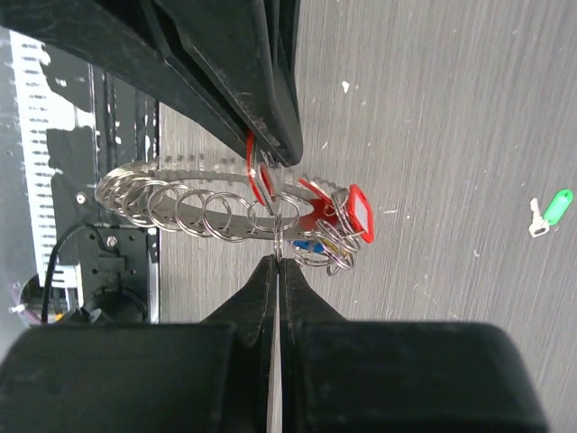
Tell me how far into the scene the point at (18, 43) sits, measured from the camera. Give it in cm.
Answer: Approximately 32.5 cm.
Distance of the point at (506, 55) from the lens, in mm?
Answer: Approximately 389 mm.
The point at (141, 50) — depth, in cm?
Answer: Approximately 6.8 cm.
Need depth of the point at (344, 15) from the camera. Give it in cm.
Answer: Approximately 35.6 cm.
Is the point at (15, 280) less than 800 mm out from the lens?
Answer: Yep.
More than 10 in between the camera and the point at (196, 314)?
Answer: Yep.
